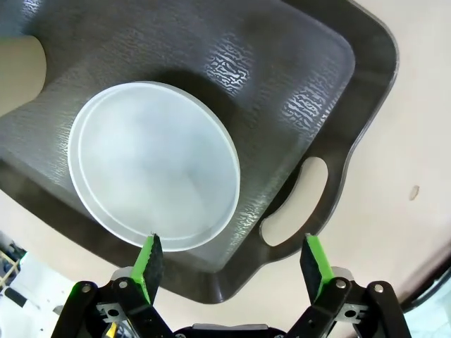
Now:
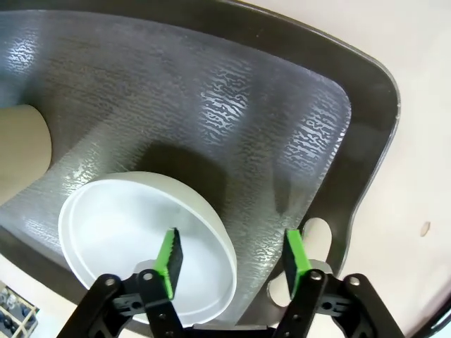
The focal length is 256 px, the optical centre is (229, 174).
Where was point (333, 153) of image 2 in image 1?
[336, 98]
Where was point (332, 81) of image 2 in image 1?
[340, 35]
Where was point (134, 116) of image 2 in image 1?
[157, 43]
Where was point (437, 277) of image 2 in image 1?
[422, 248]
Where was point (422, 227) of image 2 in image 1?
[411, 190]
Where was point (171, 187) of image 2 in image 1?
[190, 96]
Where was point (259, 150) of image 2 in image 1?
[269, 85]
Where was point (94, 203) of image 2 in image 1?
[109, 114]
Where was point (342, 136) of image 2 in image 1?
[345, 84]
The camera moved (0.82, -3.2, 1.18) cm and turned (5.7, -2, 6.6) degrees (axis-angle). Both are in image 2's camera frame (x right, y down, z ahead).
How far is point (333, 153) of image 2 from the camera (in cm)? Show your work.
Match in image 1: (336, 98)
Lens distortion: too large to triangulate
Depth ≈ 15.5 cm
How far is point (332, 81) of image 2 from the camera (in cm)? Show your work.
Match in image 1: (340, 35)
Lens distortion: too large to triangulate
Depth ≈ 13.9 cm
